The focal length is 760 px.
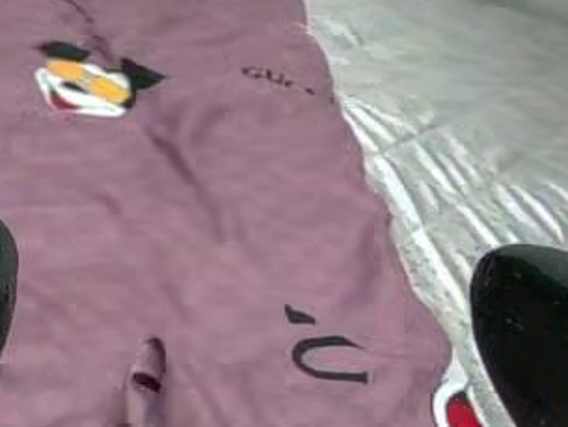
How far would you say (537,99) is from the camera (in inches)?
42.38

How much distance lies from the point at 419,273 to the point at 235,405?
30.5 centimetres

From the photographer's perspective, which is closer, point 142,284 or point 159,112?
point 142,284

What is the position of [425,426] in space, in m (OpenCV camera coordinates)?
(0.077, 0.118, 0.433)

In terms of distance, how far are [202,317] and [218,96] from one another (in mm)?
324

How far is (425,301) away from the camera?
58.9 cm

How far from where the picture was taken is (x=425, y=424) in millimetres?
435

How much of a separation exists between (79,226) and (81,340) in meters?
0.108

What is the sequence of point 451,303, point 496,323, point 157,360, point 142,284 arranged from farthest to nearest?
point 451,303
point 142,284
point 157,360
point 496,323

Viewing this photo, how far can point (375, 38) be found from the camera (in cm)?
110.5

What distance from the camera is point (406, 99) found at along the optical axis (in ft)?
3.053

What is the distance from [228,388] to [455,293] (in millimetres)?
304

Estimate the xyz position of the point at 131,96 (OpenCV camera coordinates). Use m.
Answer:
(-0.141, -0.108, 0.685)

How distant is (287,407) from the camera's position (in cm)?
36.5

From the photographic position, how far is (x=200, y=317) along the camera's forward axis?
447mm

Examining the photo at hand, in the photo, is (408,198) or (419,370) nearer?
(419,370)

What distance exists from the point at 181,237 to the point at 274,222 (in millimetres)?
83

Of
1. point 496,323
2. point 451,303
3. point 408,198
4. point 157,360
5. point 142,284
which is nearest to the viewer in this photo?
point 496,323

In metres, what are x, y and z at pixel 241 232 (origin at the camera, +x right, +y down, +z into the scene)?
(-0.032, 0.013, 0.542)

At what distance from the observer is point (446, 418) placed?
1.462 ft

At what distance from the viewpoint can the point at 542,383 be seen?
0.091m

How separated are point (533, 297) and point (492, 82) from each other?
104.0cm

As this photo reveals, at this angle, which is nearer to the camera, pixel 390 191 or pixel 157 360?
pixel 157 360
